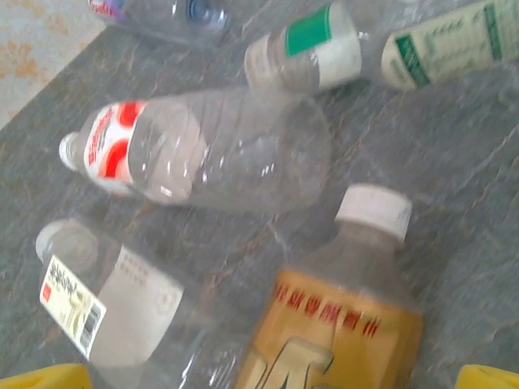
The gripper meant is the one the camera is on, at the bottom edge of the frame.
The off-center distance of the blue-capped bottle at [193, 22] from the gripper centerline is fifty-nine millimetres to the left.
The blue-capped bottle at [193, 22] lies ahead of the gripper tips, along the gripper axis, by two hundred sixty-four millimetres.
